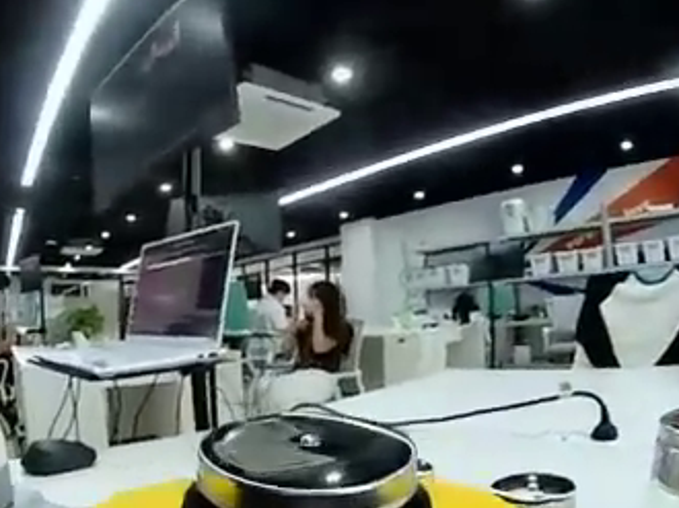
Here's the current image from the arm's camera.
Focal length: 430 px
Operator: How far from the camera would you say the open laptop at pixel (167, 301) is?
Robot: 842 millimeters.
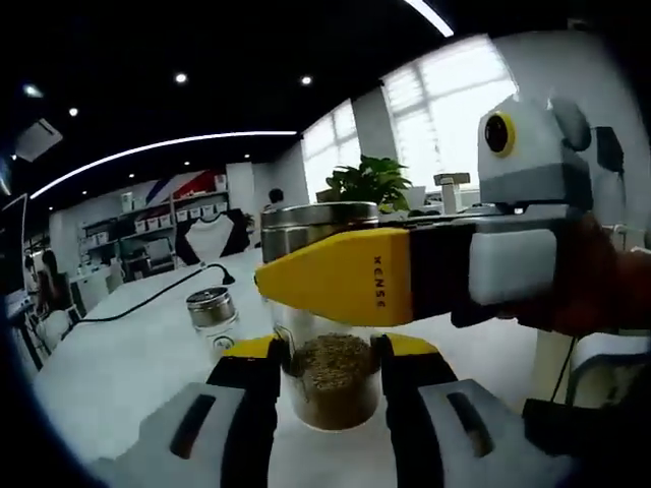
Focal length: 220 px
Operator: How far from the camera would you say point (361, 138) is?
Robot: 2884 millimeters.
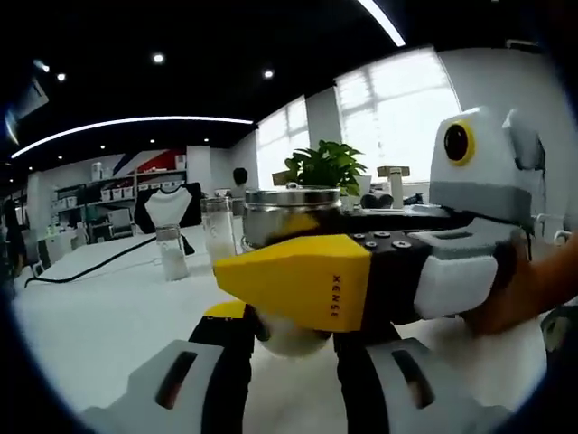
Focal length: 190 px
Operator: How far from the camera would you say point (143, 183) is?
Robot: 3579 millimeters.
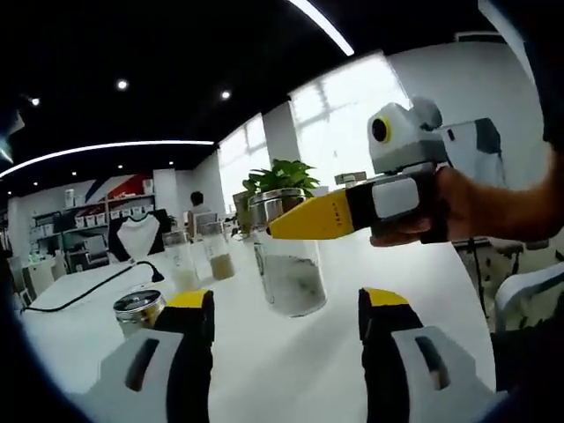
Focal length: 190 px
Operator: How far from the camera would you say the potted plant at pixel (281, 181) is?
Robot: 850 millimeters.
